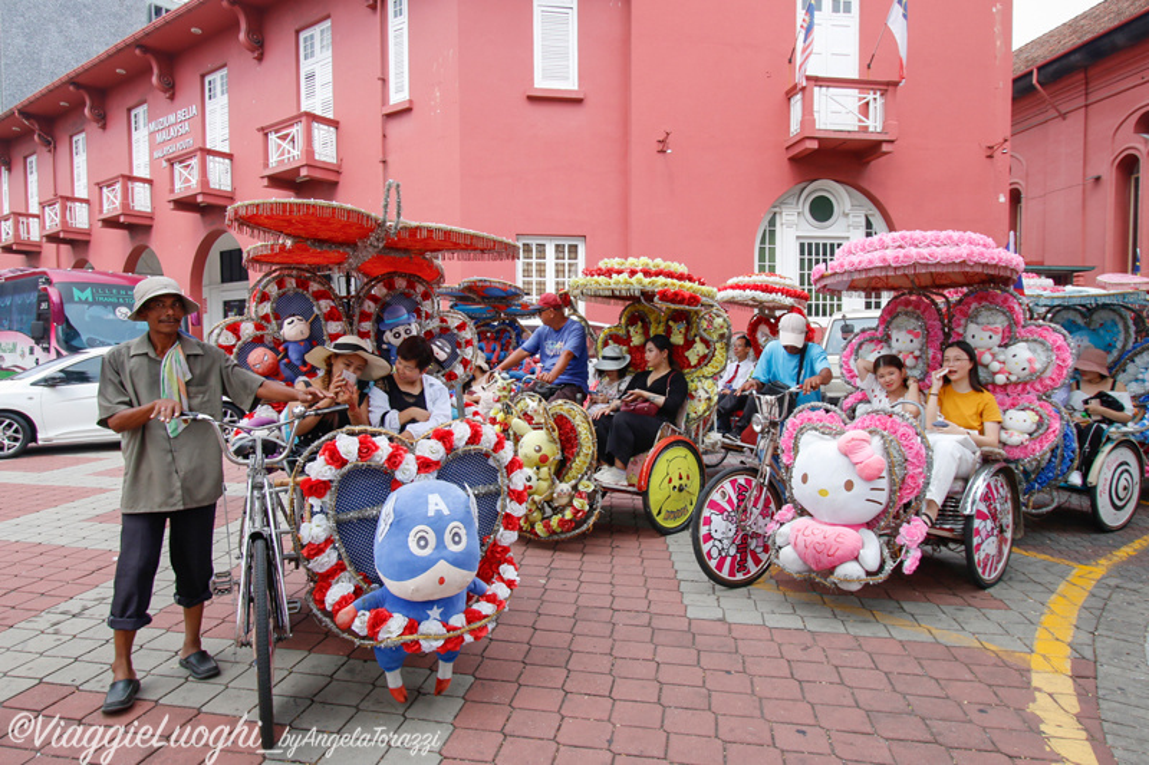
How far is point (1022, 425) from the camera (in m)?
5.19
